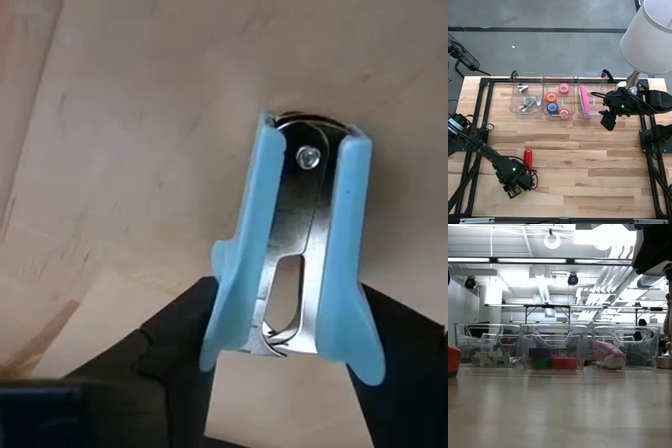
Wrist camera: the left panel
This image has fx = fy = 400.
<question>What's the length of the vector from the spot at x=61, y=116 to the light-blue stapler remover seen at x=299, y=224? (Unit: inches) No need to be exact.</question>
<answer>~2 inches</answer>
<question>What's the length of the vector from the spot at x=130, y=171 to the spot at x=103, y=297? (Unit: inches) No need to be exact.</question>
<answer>~2 inches</answer>
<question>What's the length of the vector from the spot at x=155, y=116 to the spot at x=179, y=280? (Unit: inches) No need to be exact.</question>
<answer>~2 inches</answer>
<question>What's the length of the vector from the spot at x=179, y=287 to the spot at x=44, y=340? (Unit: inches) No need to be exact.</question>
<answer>~3 inches</answer>
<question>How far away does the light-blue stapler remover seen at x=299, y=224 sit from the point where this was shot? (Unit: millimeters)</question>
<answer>That's 83 millimeters.</answer>
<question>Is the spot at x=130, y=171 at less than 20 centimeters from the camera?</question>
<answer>yes</answer>
